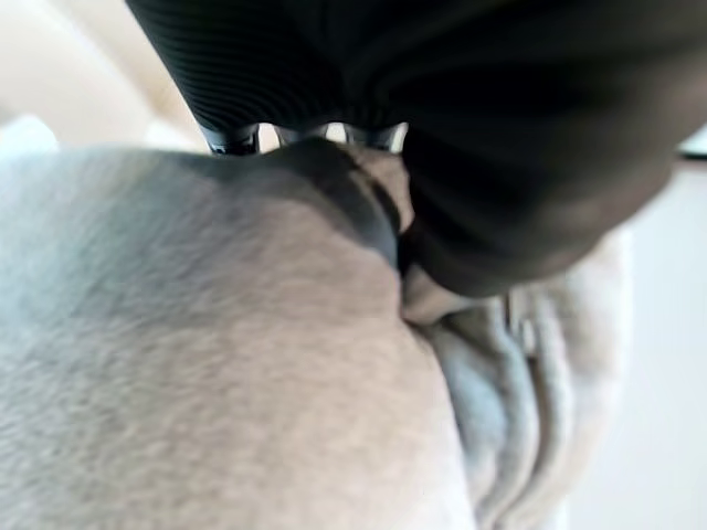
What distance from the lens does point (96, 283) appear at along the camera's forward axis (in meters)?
0.062

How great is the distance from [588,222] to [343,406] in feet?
0.171

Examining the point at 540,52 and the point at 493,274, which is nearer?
the point at 540,52

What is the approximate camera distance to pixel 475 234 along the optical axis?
67mm

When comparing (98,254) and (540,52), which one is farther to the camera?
(98,254)

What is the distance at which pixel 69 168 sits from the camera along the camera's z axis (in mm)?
70

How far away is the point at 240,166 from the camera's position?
7.1 centimetres

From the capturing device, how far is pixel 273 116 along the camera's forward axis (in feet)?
0.289

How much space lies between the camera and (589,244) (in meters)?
0.064

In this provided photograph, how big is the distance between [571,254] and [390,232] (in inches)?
1.46

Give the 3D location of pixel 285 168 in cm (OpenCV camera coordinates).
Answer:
(-1.6, -2.4, 7.2)

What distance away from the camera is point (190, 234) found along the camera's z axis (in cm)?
6.5

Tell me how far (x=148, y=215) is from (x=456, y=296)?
0.069 metres

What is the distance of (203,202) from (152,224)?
10mm

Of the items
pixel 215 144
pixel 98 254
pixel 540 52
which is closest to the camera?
pixel 540 52

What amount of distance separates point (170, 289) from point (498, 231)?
0.060m

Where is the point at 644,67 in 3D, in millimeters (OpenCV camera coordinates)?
(32, -25, 39)

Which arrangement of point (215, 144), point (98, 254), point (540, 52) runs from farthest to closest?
1. point (215, 144)
2. point (98, 254)
3. point (540, 52)

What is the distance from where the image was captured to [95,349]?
0.187ft

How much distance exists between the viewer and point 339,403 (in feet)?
0.205

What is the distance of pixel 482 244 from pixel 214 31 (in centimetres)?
5.6

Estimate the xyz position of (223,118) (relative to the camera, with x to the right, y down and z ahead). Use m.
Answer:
(-0.036, -0.043, 0.090)
